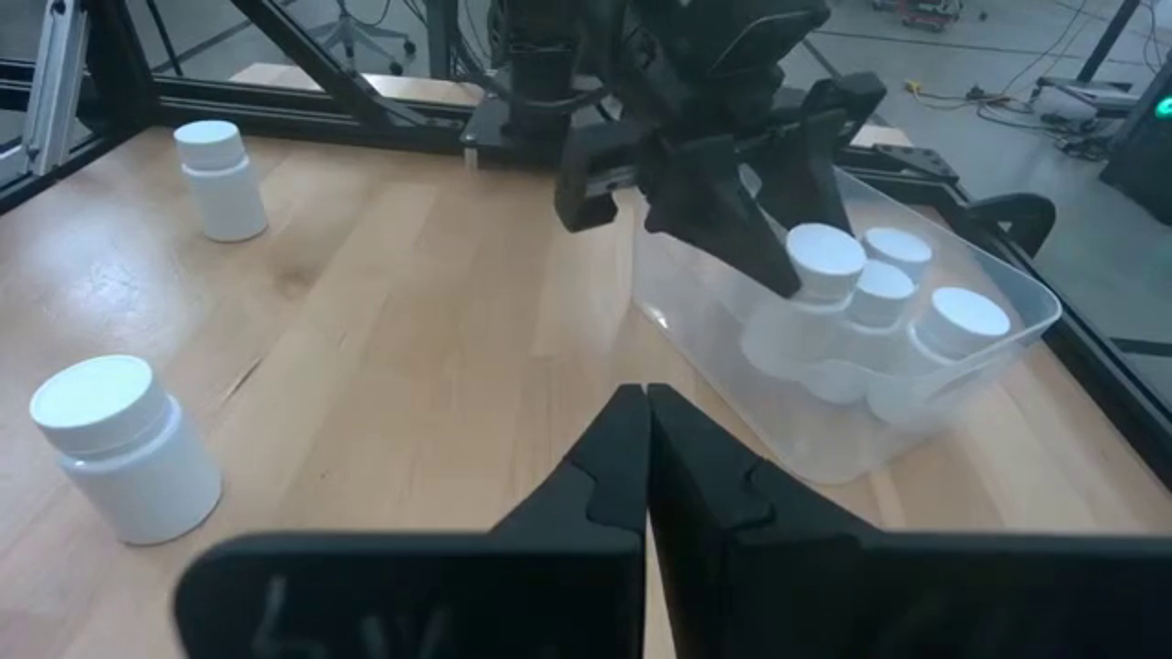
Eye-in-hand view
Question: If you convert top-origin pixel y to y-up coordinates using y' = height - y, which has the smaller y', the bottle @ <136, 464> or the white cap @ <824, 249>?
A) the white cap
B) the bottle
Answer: B

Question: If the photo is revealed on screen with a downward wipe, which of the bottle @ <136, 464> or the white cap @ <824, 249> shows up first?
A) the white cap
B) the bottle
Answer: A

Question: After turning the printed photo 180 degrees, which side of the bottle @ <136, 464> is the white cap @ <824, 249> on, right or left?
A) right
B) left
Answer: B

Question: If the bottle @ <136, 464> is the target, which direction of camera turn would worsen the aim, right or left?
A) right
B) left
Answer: A

